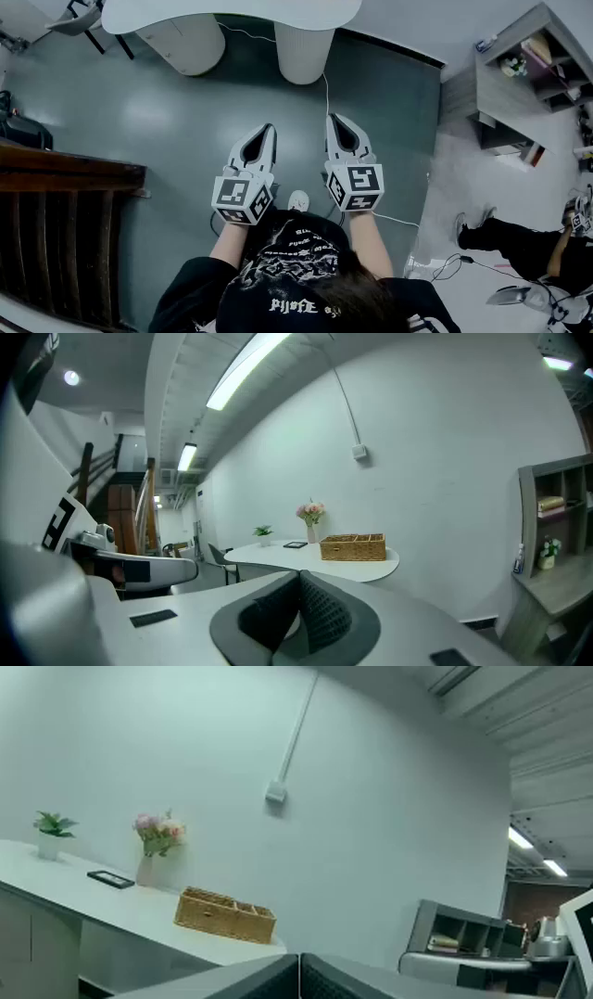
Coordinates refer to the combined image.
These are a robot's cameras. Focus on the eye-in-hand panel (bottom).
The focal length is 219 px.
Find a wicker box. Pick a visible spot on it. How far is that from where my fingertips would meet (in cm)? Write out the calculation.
Where the fingertips would meet: at (314, 950), depth ≈ 11.0 cm
Wicker box: at (224, 914), depth ≈ 65.0 cm
Forward = object depth - fingertip depth = 65.0 - 11.0 = 54.0 cm
Right of the fingertips ≈ -24.3 cm
Down from the fingertips ≈ 15.1 cm
Straight-line distance = √(forward² + right² + down²) = √(54.0² + (-24.3)² + 15.1²) = 61.1 cm
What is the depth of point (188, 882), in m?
0.985
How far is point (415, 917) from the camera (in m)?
1.276
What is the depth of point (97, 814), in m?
0.890
